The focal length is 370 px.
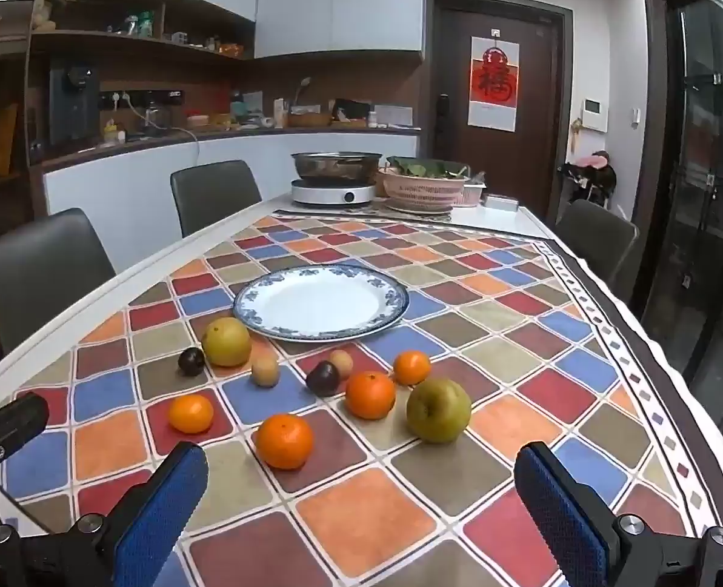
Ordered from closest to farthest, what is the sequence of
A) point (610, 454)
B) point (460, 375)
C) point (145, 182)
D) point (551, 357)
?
point (610, 454) < point (460, 375) < point (551, 357) < point (145, 182)

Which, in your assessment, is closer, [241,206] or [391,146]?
[241,206]

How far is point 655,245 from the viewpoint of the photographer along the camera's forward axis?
1.52 meters

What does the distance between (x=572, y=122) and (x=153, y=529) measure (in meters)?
2.63

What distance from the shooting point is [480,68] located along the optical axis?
2.10 m

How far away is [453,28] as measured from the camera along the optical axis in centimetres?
202.4

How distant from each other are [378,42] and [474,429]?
2.13m

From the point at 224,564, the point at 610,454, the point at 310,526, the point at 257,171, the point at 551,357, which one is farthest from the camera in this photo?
the point at 257,171

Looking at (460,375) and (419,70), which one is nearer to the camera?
(460,375)

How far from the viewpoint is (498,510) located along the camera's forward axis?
0.20m

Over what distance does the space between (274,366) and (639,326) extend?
0.51 metres

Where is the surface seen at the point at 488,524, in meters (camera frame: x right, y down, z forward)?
(0.081, 0.143, 0.192)

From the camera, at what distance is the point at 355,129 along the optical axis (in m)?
2.02

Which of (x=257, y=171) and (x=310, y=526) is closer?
(x=310, y=526)

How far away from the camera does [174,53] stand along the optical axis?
4.811ft

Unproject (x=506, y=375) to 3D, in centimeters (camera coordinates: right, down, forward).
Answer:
(14.4, 7.8, 34.3)

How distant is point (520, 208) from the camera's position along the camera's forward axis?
4.036ft

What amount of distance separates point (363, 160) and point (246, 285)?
56.8 centimetres

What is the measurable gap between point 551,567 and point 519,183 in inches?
100.82

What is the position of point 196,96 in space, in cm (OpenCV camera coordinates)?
(-97.5, -120.8, 185.9)

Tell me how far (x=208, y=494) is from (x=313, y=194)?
2.830ft

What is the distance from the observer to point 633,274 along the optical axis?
64.93 inches

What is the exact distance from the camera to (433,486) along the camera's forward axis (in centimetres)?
22.4
